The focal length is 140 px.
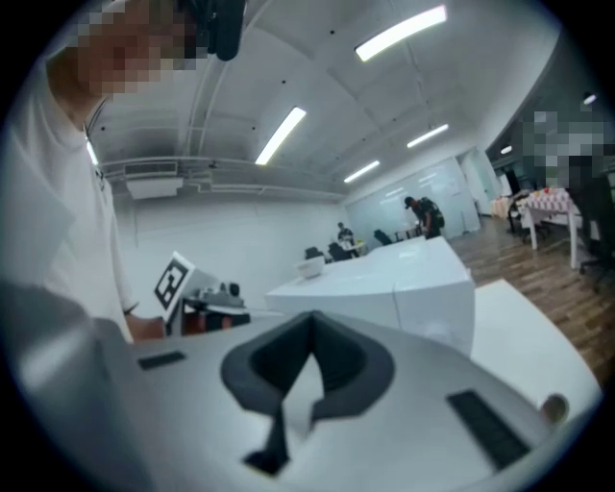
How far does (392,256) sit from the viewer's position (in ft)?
1.205

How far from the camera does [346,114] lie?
8.902ft

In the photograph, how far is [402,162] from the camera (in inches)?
161.28

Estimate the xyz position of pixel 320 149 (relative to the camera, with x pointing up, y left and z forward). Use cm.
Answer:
(273.6, -26.5, 387.4)

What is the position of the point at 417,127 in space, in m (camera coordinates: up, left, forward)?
(3.483, -3.230, 3.118)

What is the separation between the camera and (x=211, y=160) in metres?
1.950

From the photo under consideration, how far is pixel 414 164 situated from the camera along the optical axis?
384.5 cm

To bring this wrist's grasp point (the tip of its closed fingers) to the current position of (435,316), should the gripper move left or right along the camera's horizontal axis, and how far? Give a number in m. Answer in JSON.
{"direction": "right", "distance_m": 0.155}

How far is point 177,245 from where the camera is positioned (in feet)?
7.228

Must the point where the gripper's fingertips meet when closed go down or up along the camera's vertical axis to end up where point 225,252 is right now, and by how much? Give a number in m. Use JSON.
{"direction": "down", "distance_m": 0.176}

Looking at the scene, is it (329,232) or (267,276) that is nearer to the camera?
(267,276)

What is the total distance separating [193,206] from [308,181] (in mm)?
3432

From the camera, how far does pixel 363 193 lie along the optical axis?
524.3 centimetres

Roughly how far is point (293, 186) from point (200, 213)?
101.15 inches

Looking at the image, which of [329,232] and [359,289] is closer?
[359,289]

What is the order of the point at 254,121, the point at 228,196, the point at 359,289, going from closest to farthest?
the point at 359,289
the point at 254,121
the point at 228,196

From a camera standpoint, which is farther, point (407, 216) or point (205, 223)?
point (407, 216)

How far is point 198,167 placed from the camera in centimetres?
226.4

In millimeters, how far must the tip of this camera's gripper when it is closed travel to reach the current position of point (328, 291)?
168

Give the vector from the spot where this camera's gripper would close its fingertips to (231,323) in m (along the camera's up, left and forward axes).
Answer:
(-0.025, 0.070, 0.010)

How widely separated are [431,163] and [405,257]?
213.08 inches

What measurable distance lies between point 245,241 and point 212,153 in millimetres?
2128

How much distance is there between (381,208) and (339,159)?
2273mm

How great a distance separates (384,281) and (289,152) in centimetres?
425.9

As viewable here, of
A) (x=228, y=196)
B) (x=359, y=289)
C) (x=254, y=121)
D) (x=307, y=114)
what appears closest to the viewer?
(x=359, y=289)

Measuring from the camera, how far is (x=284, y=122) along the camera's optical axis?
1.636 metres

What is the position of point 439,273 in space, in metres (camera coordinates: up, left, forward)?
(-0.043, -0.171, 0.154)
